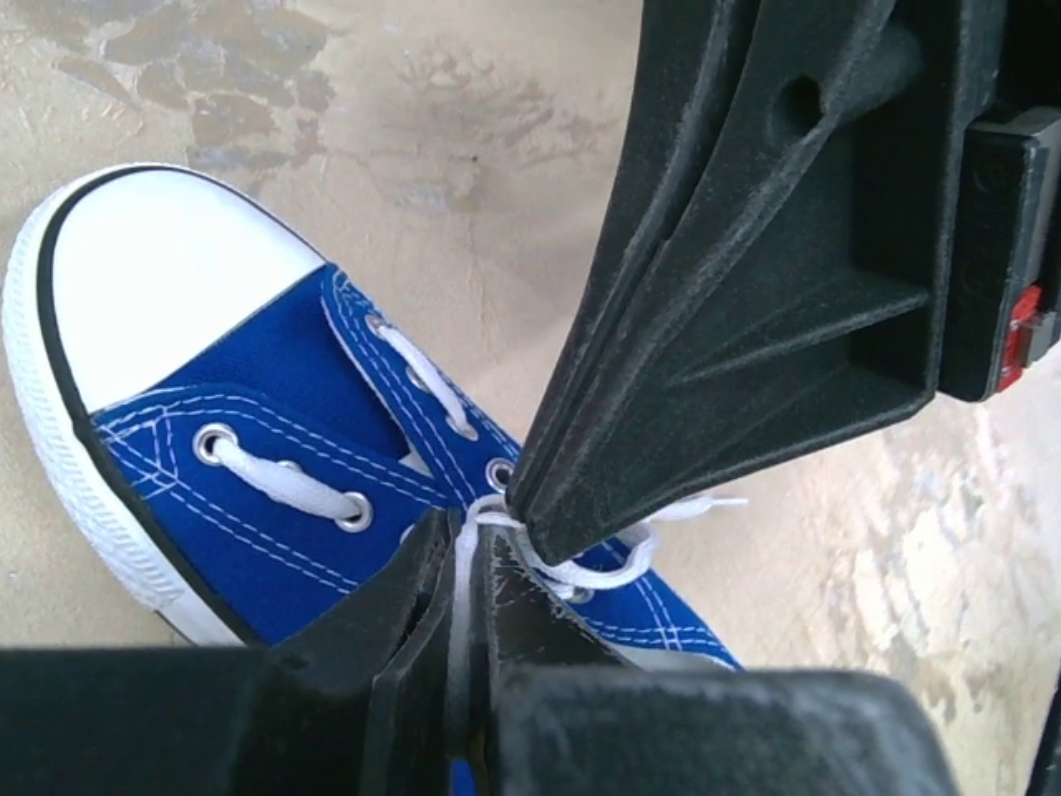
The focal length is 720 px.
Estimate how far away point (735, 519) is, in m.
0.29
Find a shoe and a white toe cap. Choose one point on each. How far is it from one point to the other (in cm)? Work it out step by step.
Shoe: at (254, 430), depth ≈ 16.0 cm
White toe cap: at (176, 257), depth ≈ 16.4 cm
Gap in the image plane ≈ 4.4 cm
Depth gap = 16.4 − 16.0 = 0.4 cm
Straight-line distance = √(gap in the image plane² + depth gap²) = √(4.4² + 0.4²) = 4.4 cm
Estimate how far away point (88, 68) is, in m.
0.21
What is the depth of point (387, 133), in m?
0.27
